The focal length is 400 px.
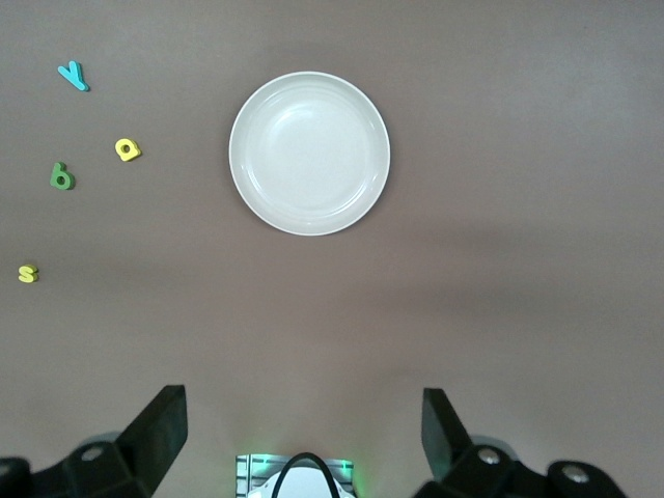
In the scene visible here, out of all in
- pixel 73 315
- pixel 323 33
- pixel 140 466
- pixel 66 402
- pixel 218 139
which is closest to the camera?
pixel 140 466

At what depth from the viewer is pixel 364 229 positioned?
54.8 cm

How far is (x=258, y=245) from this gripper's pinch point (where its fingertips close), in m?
0.41

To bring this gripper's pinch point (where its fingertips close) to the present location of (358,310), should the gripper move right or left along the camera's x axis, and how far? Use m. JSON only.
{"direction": "right", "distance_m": 0.045}

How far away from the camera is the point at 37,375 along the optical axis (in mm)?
613

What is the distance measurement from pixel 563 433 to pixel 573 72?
0.55 m

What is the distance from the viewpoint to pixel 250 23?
47.0cm

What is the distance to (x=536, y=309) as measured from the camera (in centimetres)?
58.7

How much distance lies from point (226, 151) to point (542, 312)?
19.70 inches

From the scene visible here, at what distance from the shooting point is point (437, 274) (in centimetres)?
56.8

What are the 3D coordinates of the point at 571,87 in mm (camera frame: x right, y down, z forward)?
(295, -203, 496)

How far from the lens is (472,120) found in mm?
506

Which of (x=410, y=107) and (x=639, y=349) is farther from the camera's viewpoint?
(x=639, y=349)

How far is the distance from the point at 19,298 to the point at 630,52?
877 millimetres

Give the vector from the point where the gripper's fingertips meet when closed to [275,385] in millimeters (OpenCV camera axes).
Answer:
(-81, 150, 459)

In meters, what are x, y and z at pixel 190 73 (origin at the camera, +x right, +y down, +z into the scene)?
(-0.176, -0.216, 0.486)

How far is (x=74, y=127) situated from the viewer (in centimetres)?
50.4

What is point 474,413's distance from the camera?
2.107 ft

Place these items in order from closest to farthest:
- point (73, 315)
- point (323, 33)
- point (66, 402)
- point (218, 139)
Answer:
point (323, 33) → point (218, 139) → point (73, 315) → point (66, 402)

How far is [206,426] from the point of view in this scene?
2.120 feet

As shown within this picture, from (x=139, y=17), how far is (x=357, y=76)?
0.27 m

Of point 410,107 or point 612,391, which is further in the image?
point 612,391

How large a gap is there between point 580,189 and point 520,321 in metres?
0.20

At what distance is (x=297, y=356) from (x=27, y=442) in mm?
473

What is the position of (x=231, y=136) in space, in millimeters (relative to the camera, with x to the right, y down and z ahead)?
(-124, -138, 485)

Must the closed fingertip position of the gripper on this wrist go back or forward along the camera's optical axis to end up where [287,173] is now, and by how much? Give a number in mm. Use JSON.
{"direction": "forward", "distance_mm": 357}

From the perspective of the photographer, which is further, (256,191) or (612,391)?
(612,391)
